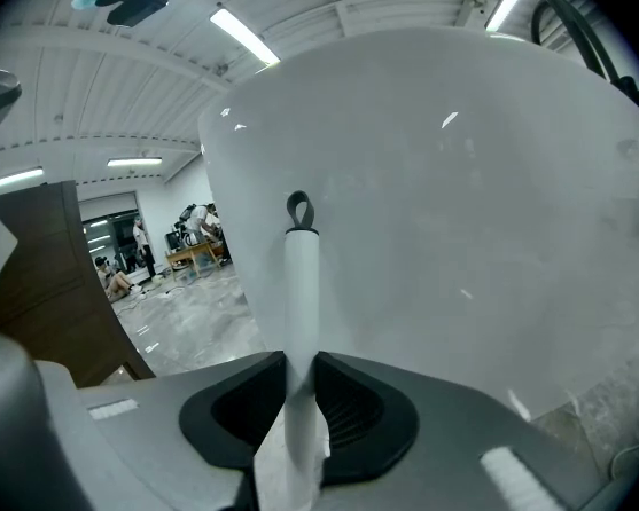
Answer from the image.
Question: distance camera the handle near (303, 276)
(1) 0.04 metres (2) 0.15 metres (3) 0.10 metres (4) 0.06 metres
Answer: 3

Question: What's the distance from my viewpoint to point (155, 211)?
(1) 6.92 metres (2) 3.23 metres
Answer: 2

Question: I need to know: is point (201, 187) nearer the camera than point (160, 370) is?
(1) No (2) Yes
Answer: 1

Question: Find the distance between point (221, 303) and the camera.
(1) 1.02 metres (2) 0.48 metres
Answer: 1

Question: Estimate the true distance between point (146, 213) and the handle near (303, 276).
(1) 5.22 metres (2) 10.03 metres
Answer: 1

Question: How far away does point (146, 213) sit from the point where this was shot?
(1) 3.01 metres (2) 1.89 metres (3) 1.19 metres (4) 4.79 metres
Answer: 1

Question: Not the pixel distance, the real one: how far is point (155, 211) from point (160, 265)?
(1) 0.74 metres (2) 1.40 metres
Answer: 2

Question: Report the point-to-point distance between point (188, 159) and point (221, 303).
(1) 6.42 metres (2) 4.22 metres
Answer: 2

